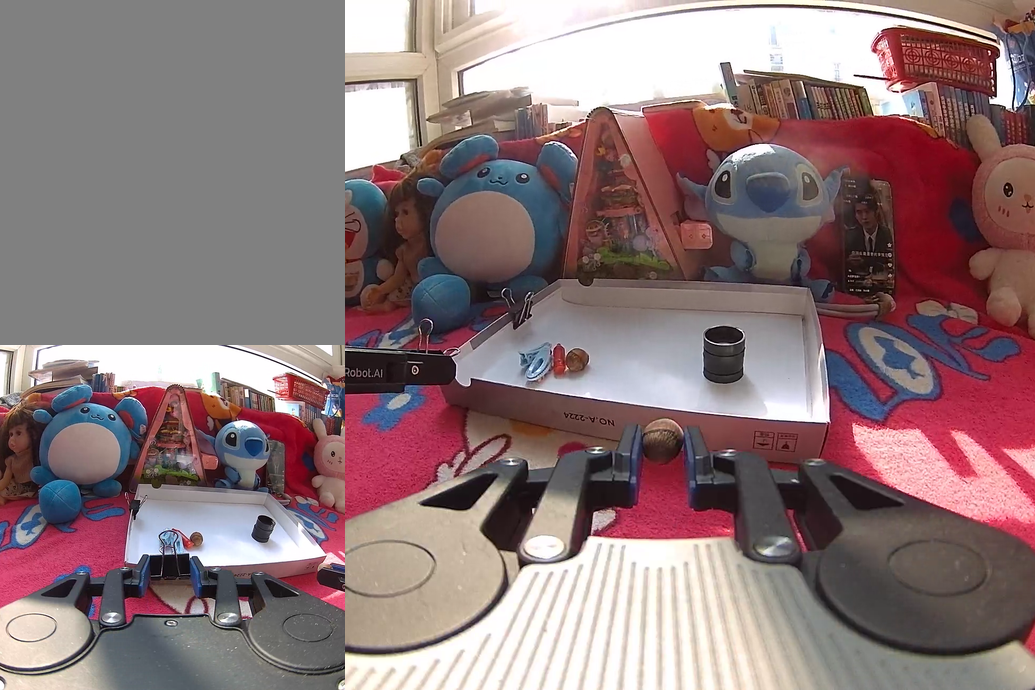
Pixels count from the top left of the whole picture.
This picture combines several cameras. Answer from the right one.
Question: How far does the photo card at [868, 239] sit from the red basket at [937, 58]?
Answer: 33.0 cm

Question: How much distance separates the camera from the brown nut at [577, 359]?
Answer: 32.9 cm

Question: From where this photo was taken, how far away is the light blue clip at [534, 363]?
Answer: 32.7 cm

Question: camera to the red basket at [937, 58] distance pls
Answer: 38.6 cm

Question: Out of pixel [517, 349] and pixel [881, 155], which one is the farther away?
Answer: Pixel [881, 155]

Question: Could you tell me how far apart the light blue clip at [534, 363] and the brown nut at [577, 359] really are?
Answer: 3.9 cm

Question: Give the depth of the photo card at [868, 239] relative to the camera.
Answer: 47.5 cm

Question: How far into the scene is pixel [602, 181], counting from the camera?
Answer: 45.7 cm

